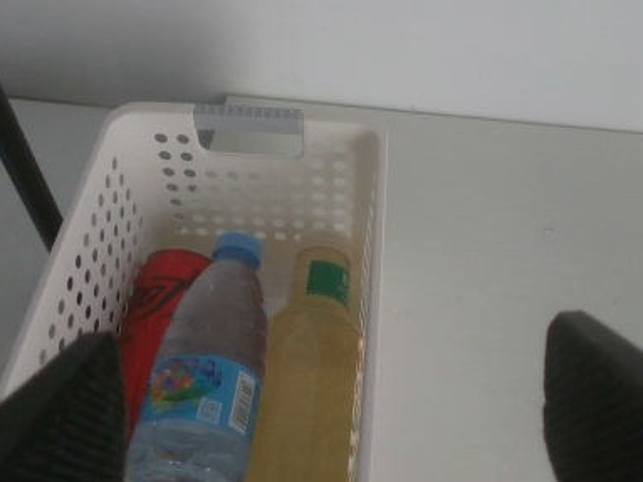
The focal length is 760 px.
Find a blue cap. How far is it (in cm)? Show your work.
Location: (237, 246)
Opposite edges: (217, 243), (261, 254)
Apparent size = √((261 - 217)² + (254 - 243)²) = 45 px
Actual size ≈ 2.8 cm
Distance from the camera = focal length × actual size / apparent size = 760 × 2.8 / 45 = 47.3 cm
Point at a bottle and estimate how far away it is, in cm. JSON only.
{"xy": [192, 435], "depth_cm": 35.7}
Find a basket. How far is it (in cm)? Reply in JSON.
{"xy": [203, 172], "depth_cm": 51.3}
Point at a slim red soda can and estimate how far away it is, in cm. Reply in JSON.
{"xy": [173, 266], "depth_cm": 49.7}
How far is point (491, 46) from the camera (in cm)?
60.3
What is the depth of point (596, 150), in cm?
63.5
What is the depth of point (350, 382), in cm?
44.3
